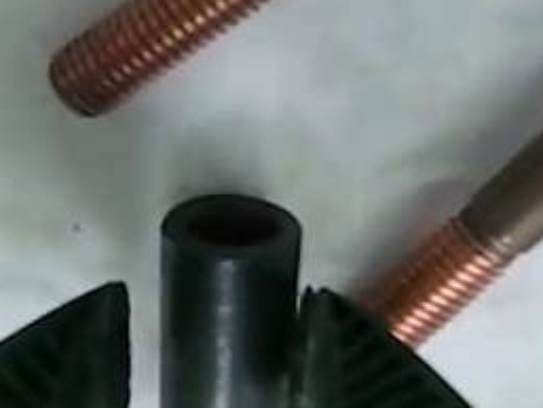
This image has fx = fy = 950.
<question>Depth of the spot at 199,345 from the viewer in m? A rough figure will do.</question>
<answer>0.12</answer>
<question>Along the viewing direction, how far away is the sleeve at 229,330 in m? A rough figure will do.</question>
<answer>0.12</answer>
<question>What's the distance to the spot at 432,123 from the camera position in m? A rough figure will do.</question>
<answer>0.13</answer>
